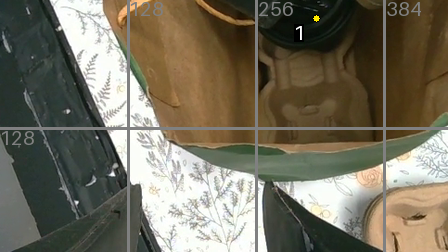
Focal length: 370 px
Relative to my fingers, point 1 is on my right.
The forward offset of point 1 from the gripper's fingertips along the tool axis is 175 mm.
